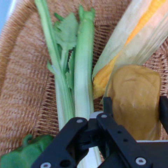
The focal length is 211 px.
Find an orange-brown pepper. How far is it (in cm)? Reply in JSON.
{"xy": [137, 101], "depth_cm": 18.0}
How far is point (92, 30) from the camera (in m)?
0.27
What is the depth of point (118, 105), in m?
0.18
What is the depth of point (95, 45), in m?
0.29
